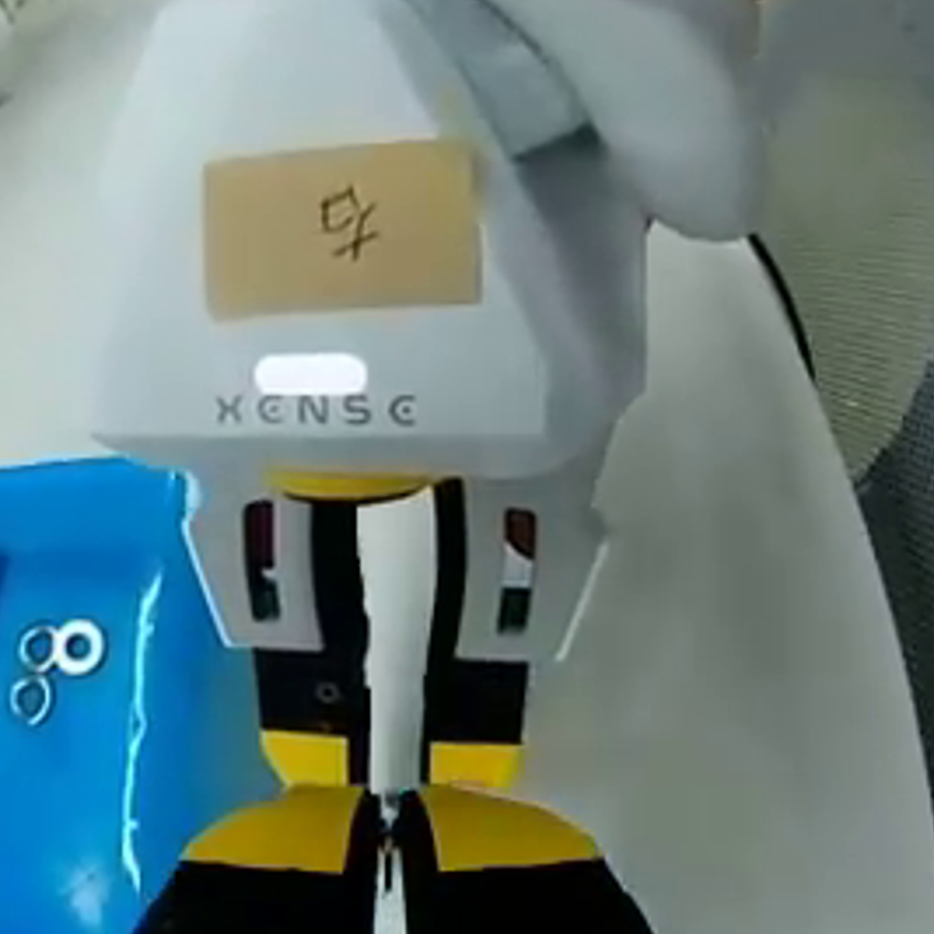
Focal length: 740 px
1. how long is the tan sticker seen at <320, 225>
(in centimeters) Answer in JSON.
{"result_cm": 2.5}
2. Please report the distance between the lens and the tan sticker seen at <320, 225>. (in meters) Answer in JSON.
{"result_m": 0.064}
